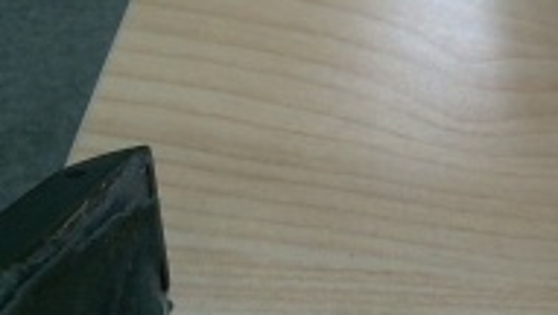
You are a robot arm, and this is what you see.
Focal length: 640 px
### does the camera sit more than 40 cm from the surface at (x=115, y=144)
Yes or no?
no

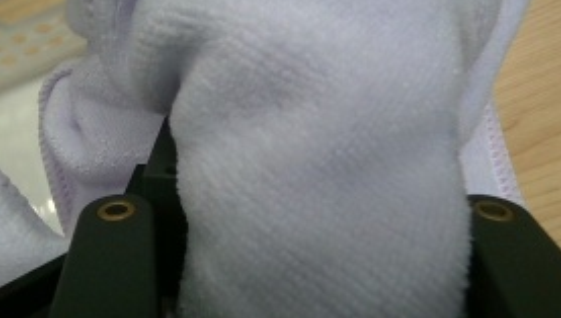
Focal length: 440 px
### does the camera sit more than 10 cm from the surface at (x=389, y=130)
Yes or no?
no

